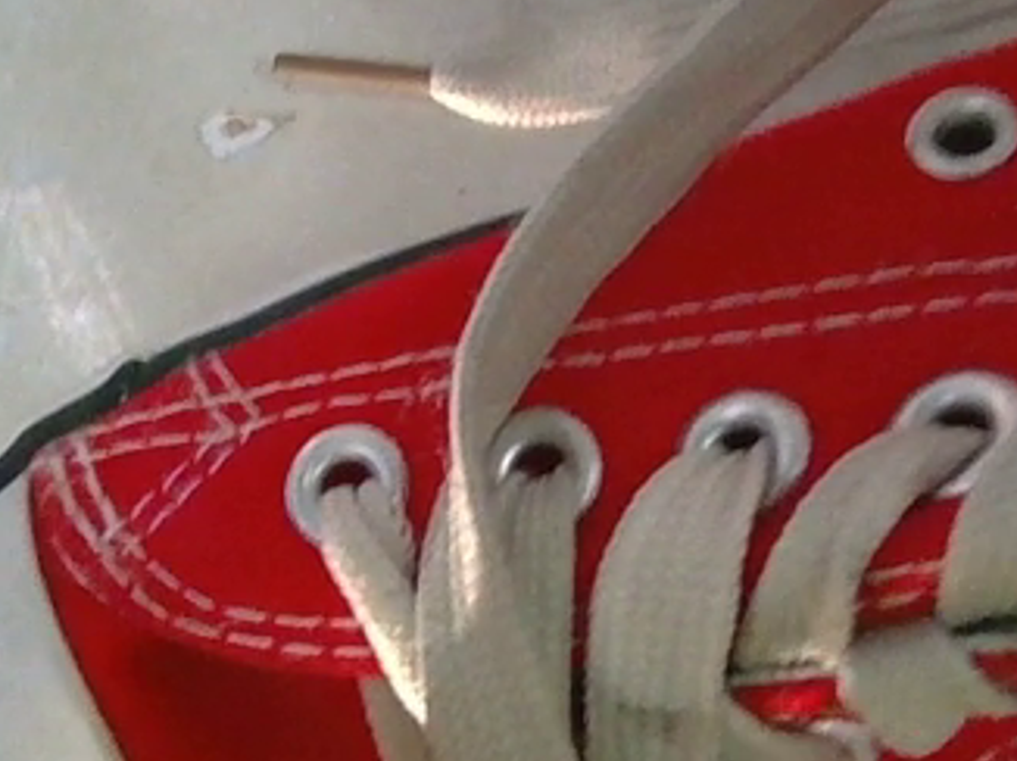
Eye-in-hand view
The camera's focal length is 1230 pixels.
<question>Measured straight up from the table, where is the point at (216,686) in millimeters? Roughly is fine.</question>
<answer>Its height is 41 millimeters.</answer>
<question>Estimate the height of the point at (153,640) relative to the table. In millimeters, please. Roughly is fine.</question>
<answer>It's 42 millimeters up.</answer>
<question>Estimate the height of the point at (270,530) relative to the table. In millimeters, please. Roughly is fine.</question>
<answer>It's 41 millimeters up.</answer>
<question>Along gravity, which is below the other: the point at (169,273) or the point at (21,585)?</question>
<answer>It's the point at (169,273).</answer>
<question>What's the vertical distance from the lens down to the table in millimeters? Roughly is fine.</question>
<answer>It's 133 millimeters up.</answer>
